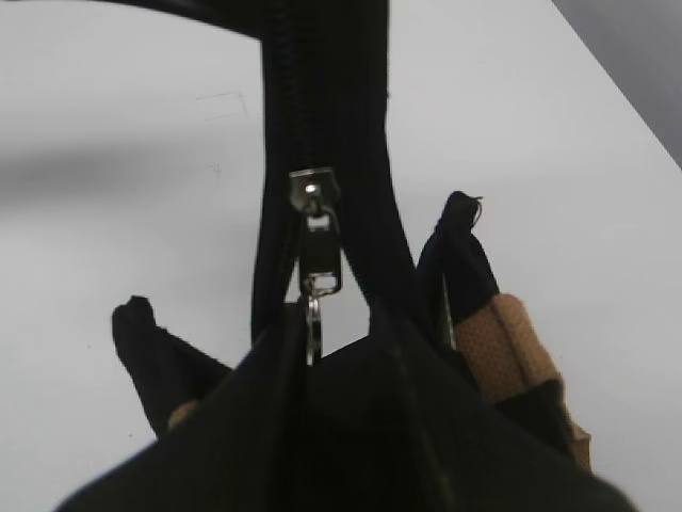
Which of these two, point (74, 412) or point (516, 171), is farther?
point (516, 171)

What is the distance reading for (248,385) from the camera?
0.274 feet

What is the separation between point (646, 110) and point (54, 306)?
56.9cm

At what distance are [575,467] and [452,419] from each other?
17mm

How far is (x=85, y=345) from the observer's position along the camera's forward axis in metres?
0.335

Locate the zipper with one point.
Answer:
[320,254]

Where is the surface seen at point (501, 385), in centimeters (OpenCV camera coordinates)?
(4.7, 4.4, 15.6)

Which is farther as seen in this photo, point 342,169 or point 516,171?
point 516,171

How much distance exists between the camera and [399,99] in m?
0.454

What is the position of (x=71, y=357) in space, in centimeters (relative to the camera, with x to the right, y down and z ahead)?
(-17.0, 7.6, 33.1)

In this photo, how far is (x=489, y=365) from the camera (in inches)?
6.21

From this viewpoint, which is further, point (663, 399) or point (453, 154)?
point (453, 154)

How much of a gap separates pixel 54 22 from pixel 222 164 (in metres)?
0.229

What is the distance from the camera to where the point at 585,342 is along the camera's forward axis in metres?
0.352

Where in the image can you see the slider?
[315,220]

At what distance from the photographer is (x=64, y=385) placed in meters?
0.322

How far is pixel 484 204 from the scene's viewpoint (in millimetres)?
403

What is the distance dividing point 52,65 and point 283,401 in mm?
477

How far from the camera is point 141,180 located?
0.400 metres
